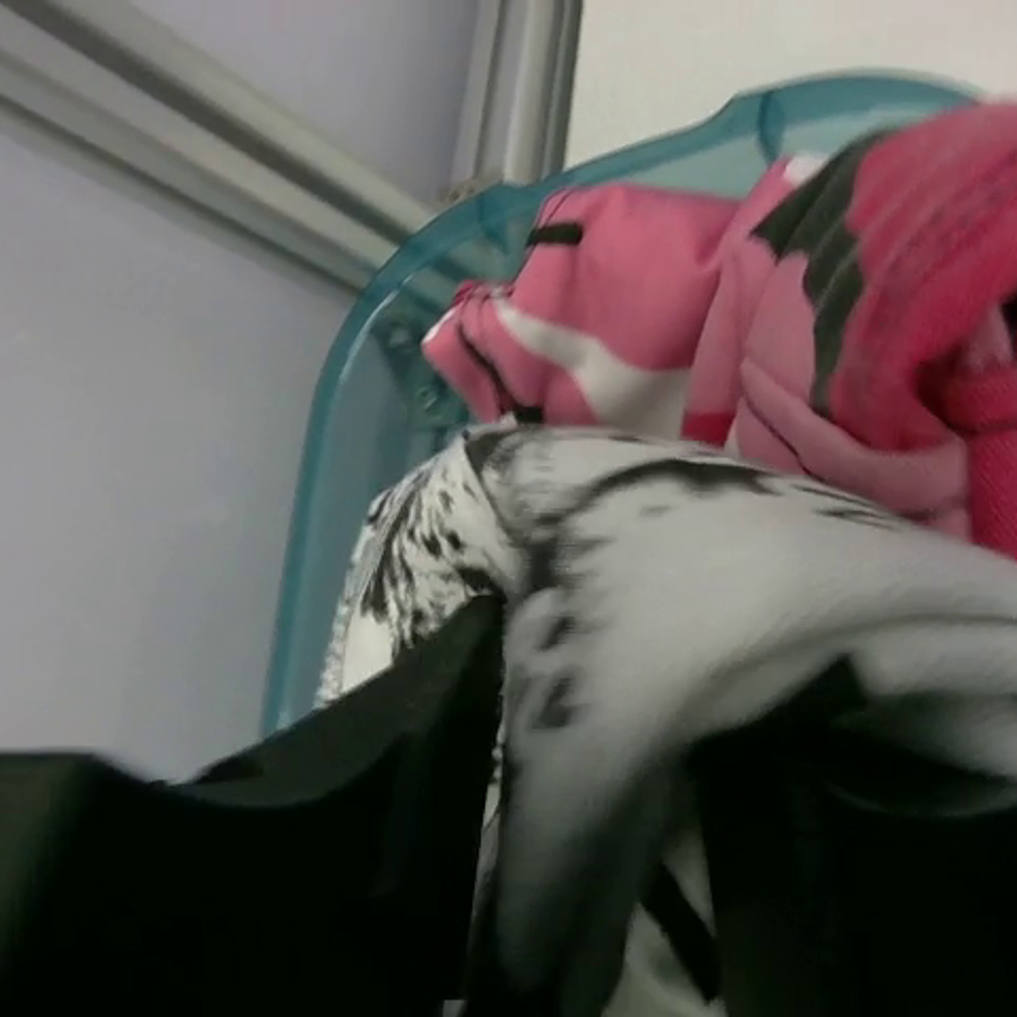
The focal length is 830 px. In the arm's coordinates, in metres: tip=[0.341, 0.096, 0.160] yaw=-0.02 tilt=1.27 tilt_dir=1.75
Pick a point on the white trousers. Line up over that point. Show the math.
White trousers: pixel (787, 596)
Spot straight below the gripper: (590, 616)
Error right in the picture ~ 0.053 m
Error up in the picture ~ -0.012 m, ignoring height (the point only appears above the landing spot because of the viewpoint)
Picture right, in the arm's axes = (cos(yaw), sin(yaw)) = (cos(-0.02), sin(-0.02)) = (1.000, -0.020)
Picture up, in the arm's axes = (-sin(yaw), cos(yaw)) = (0.020, 1.000)
Move = error right * picture right + error up * picture up = 0.053 * (1.000, -0.020) + (-0.012) * (0.020, 1.000) = (0.053, -0.013) m
New position = tip + move = (0.341, 0.096) + (0.053, -0.013) = (0.394, 0.083) m
Length of the move = sqrt(0.053**2 + (-0.013)**2) = 0.055 m
Lined up before moving (within 0.02 m)? 0.055 >= 0.02, so no
